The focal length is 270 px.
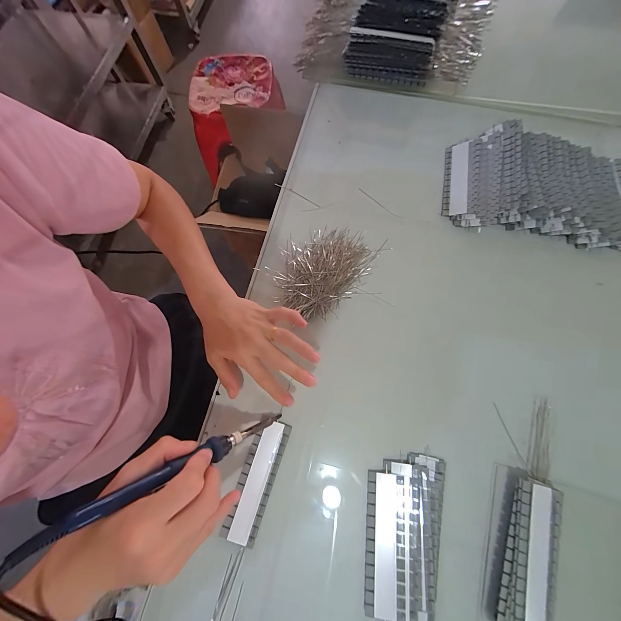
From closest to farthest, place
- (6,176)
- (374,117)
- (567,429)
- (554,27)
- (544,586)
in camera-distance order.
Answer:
(6,176)
(544,586)
(567,429)
(374,117)
(554,27)

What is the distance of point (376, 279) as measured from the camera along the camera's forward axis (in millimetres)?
368

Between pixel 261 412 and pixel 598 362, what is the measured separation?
41.8cm

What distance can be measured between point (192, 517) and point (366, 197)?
42.2cm

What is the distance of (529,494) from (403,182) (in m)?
0.414

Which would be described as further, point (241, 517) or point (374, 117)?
point (374, 117)

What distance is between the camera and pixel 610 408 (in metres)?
0.316

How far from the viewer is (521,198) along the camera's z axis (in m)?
0.367

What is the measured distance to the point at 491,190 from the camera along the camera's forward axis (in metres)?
0.377

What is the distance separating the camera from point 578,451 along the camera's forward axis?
0.322m

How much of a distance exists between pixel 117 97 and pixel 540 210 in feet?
6.755

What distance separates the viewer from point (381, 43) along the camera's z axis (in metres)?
0.401

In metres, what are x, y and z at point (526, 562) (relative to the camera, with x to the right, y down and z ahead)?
(0.209, 0.245, 0.261)

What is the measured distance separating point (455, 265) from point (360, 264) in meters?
0.134

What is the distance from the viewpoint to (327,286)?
357 millimetres

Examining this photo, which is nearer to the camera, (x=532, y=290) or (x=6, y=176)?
(x=6, y=176)

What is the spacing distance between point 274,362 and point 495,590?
311 mm

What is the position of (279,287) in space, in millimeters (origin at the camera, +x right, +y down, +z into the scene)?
(-42, -31, 365)

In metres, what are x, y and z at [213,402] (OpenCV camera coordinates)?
(-0.121, 0.114, 0.334)

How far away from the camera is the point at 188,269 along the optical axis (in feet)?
1.132

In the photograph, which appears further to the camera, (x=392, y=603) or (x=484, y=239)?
(x=484, y=239)

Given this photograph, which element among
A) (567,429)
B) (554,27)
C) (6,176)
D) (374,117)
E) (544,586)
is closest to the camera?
(6,176)

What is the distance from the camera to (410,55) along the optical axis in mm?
408
